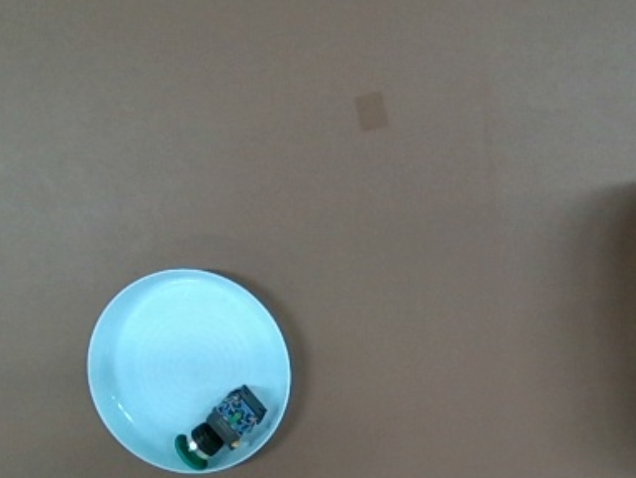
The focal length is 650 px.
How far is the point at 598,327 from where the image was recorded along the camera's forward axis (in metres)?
0.536

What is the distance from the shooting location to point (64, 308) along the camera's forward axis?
0.608 meters

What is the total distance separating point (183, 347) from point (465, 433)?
0.265 meters

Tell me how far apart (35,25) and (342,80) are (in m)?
0.279

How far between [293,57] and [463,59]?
14.4cm

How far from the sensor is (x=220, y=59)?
0.580 metres

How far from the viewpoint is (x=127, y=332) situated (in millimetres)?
596

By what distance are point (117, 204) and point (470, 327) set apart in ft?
1.095

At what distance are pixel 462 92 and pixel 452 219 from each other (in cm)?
10.6

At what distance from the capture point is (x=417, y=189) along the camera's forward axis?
557mm

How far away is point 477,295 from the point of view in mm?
551

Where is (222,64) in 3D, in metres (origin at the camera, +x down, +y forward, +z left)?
(-0.150, 0.580, 0.082)

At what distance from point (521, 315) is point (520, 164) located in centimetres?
12.9

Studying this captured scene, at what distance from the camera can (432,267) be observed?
21.90 inches

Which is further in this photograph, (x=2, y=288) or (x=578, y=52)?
(x=2, y=288)

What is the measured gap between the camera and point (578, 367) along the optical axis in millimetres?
539

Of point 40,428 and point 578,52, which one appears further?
point 40,428

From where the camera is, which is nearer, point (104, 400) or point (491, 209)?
point (491, 209)

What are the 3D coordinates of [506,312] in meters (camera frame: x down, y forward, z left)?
(0.063, 0.547, -0.164)

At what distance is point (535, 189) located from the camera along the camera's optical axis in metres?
0.542

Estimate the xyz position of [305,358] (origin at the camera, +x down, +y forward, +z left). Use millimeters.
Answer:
(108, 575, 11)
